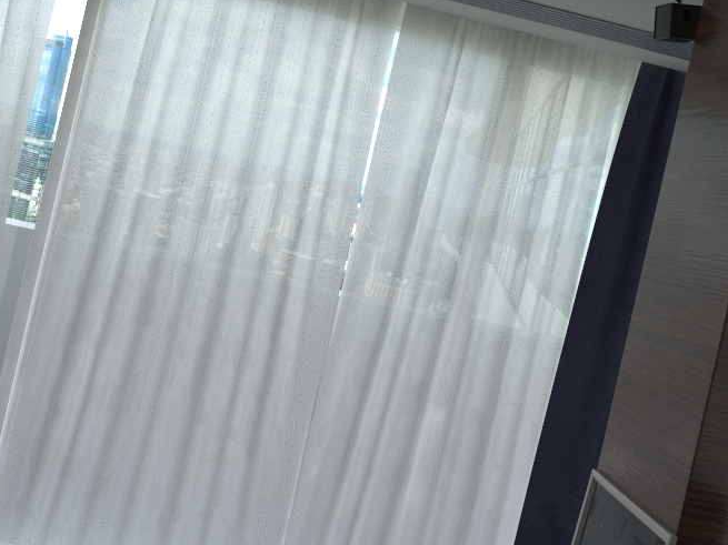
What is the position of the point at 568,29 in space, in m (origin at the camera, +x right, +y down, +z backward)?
(0.74, -0.88, -3.49)

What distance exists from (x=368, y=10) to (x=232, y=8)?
0.52 meters

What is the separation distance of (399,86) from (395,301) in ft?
2.74

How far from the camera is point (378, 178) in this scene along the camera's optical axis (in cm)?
378

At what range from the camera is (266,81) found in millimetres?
3659

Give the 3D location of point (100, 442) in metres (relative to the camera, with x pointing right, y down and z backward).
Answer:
(-1.00, 0.64, -3.76)

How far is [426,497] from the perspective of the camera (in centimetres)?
392

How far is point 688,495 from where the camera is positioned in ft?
7.38

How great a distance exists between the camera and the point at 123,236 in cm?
371

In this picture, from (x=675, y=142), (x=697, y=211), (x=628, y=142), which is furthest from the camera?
(x=628, y=142)

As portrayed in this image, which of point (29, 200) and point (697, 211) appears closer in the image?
point (697, 211)

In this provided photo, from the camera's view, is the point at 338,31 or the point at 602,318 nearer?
the point at 338,31

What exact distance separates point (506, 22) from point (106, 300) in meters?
1.84

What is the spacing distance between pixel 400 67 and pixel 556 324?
119cm

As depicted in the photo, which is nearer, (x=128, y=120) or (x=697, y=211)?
(x=697, y=211)

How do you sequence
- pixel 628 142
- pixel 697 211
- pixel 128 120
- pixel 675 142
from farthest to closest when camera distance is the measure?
pixel 628 142 > pixel 128 120 > pixel 675 142 > pixel 697 211

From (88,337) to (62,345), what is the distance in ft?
0.32

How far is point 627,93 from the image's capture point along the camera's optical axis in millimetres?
3869

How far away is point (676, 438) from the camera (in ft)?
7.67

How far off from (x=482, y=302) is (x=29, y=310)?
1766 millimetres

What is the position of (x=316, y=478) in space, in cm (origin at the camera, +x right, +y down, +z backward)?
(-19, 80, -390)

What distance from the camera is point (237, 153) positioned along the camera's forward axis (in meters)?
3.75

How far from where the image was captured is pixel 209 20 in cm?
367
